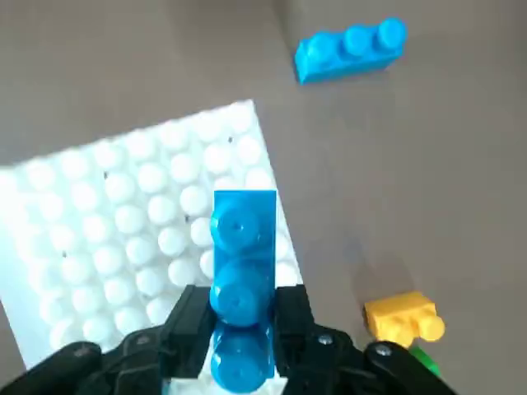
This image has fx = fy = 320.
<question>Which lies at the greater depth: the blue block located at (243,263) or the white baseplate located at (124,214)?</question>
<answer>The white baseplate.</answer>
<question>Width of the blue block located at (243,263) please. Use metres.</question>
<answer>About 0.025 m.</answer>
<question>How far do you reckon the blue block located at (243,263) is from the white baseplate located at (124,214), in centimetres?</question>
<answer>About 20.6 cm.</answer>
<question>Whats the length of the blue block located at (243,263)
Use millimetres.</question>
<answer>About 55 mm.</answer>
